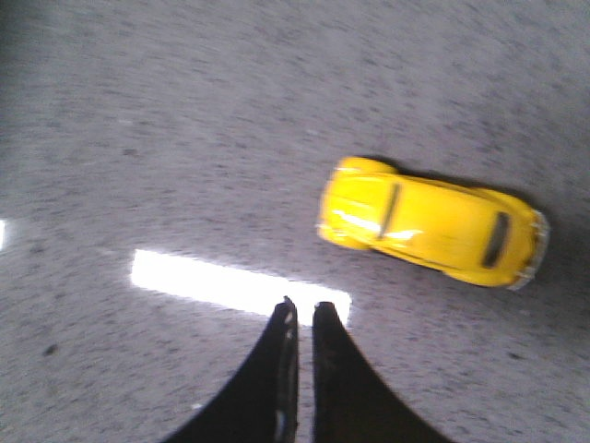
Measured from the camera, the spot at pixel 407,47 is ten inches away.
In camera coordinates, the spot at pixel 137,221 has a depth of eleven inches.
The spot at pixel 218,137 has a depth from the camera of eleven inches.
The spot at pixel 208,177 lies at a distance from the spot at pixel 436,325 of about six inches.
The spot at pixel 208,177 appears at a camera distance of eleven inches.
